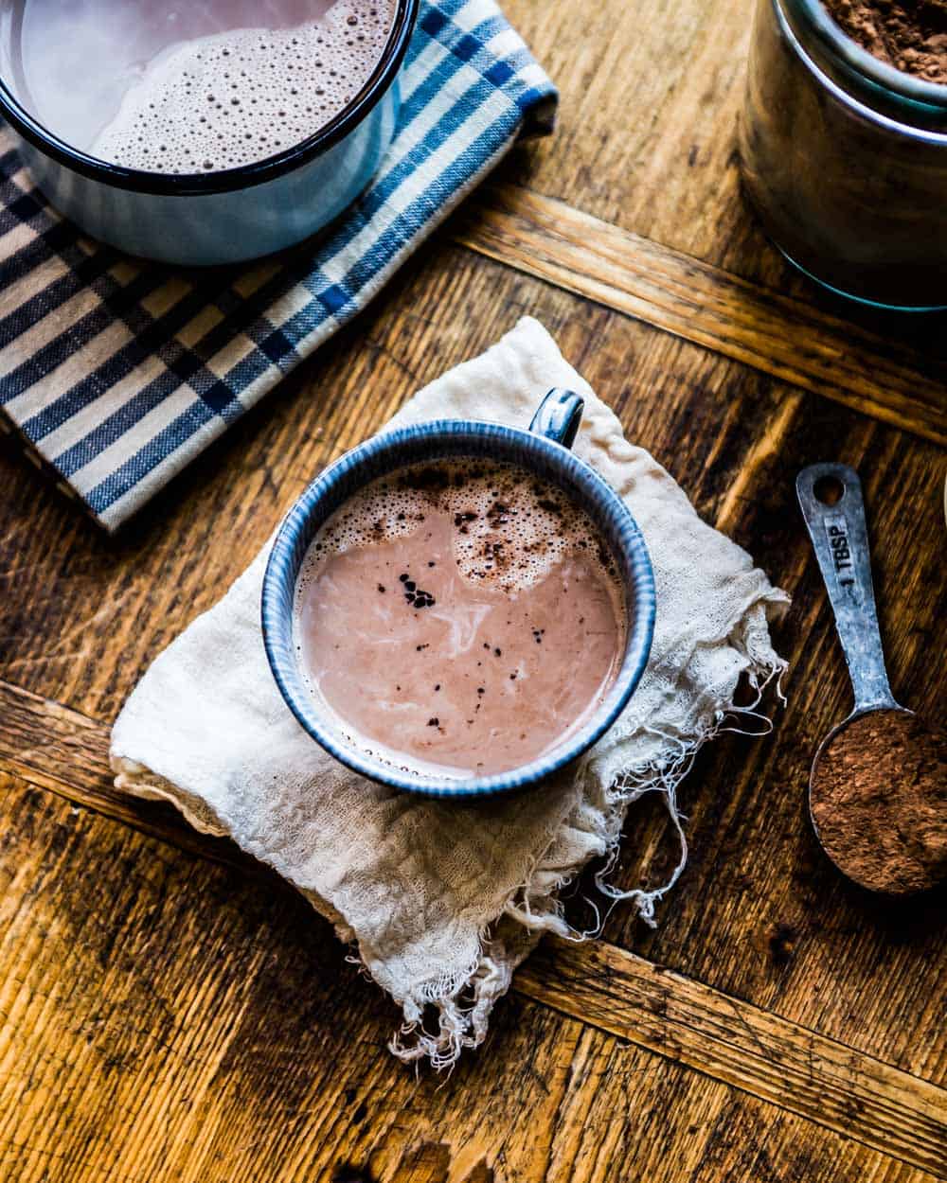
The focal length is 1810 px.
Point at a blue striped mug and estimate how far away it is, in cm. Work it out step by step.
Position in the image: (446, 446)
Edges: (290, 705), (596, 474)
Apparent span = √((596 − 290)² + (705 − 474)²) = 383 px
Actual span ≈ 8.7 cm
Depth = focal length × actual span / apparent span = 1810 × 8.7 / 383 = 41.1 cm
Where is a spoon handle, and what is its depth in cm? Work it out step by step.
Position in the image: (846, 573)
Edges: (822, 464), (876, 705)
Apparent span = √((876 − 822)² + (705 − 464)²) = 247 px
Actual span ≈ 6.2 cm
Depth = focal length × actual span / apparent span = 1810 × 6.2 / 247 = 45.4 cm
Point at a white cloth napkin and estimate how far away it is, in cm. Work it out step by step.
Position in the image: (455, 852)
Edges: (289, 875), (715, 533)
Apparent span = √((715 − 289)² + (875 − 533)²) = 546 px
Actual span ≈ 13.1 cm
Depth = focal length × actual span / apparent span = 1810 × 13.1 / 546 = 43.4 cm
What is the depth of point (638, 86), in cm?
47.4
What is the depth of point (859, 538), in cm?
45.3
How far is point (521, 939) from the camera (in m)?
0.437
